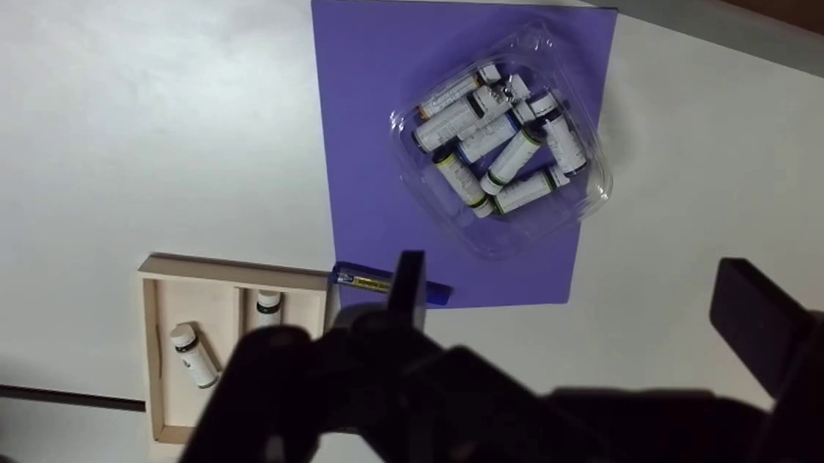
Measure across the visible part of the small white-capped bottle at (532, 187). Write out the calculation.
Actual size ~ 7.2 cm
Endpoints: (495, 205), (562, 173)
Size in pixels = sqrt((562 - 495)**2 + (205 - 173)**2) = 74 px
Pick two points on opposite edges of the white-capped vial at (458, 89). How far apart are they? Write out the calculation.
Actual size ~ 7.7 cm
Endpoints: (419, 112), (496, 69)
Size in pixels = sqrt((496 - 419)**2 + (112 - 69)**2) = 88 px
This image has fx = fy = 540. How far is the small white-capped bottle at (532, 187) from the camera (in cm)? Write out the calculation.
Depth = focal length * actual size / size in pixels = 540 * 7.2 / 74 = 52.5 cm
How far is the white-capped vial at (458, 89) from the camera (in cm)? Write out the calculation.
Depth = focal length * actual size / size in pixels = 540 * 7.7 / 88 = 47.2 cm
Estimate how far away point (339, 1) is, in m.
0.442
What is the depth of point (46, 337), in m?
0.580
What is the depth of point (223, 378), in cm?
9.6
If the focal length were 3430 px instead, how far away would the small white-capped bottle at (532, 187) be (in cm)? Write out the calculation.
Depth = focal length * actual size / size in pixels = 3430 * 7.2 / 74 = 333.7 cm
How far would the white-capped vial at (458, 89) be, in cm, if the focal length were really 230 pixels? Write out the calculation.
Depth = focal length * actual size / size in pixels = 230 * 7.7 / 88 = 20.1 cm
